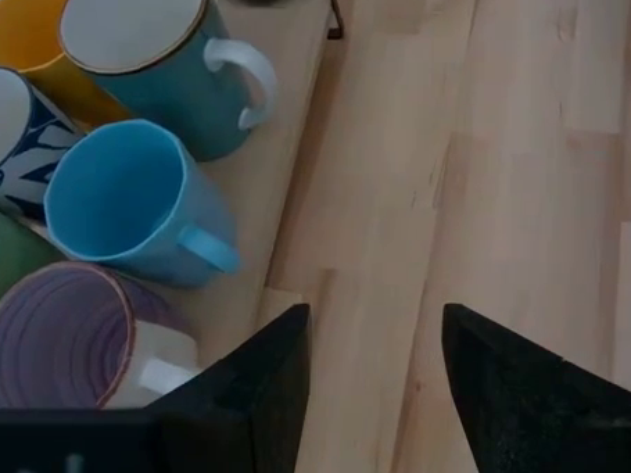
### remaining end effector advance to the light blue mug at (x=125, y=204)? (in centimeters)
18.9 cm more.

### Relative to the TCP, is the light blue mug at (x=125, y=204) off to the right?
No.

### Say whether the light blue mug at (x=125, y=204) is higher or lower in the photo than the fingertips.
In the photo, the light blue mug at (x=125, y=204) appears higher than the fingertips.

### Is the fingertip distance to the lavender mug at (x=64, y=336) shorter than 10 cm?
No.

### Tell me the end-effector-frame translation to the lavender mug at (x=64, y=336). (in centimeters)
You'd move 17.2 cm left, 8.0 cm down and 12.9 cm forward.

